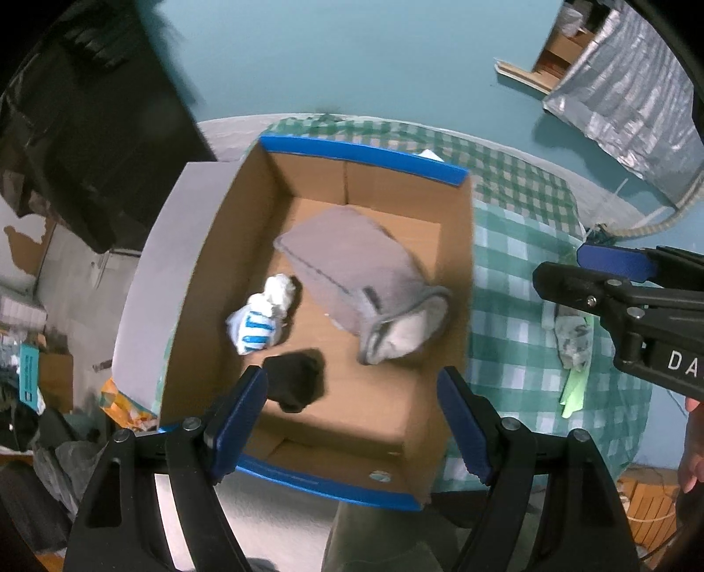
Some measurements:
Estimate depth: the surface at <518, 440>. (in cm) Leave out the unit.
6.3
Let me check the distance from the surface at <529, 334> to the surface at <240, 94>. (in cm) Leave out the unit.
101.1
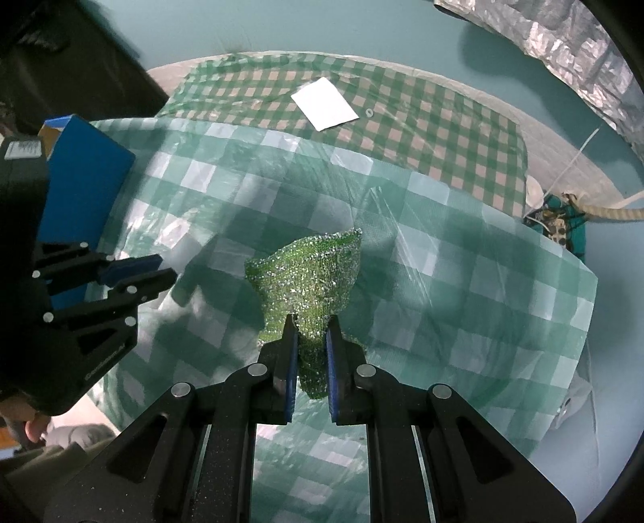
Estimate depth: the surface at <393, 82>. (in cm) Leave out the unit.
52.5
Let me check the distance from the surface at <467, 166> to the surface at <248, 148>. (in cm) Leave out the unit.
55.2
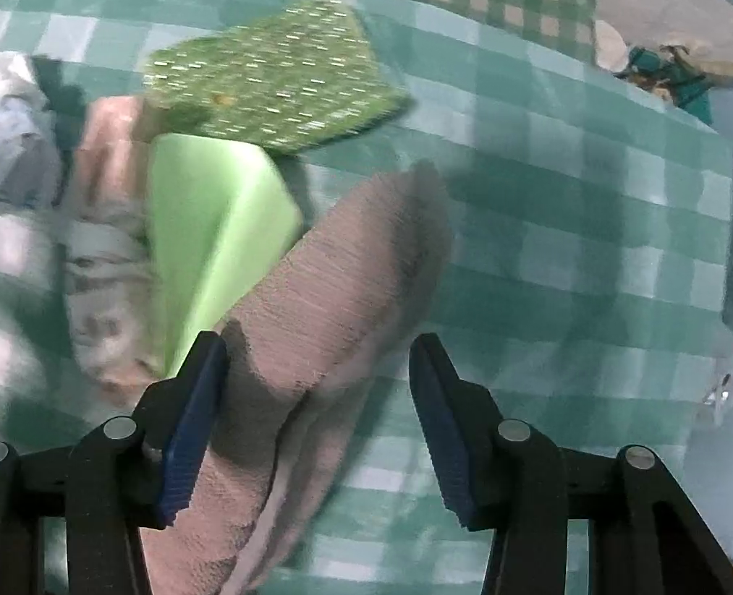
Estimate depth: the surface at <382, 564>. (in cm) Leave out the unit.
21.1
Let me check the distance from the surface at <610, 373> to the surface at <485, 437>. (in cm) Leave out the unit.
18.7
